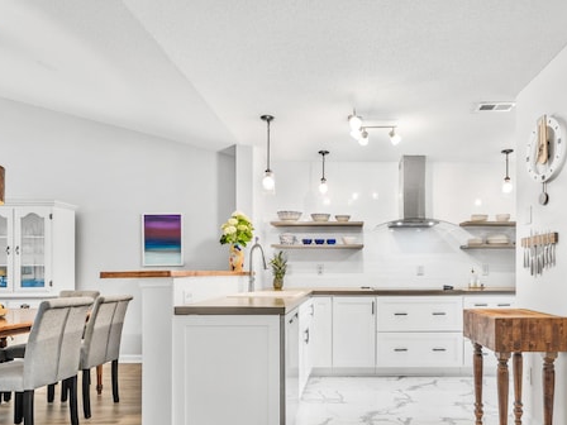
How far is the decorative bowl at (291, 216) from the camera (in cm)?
499.2
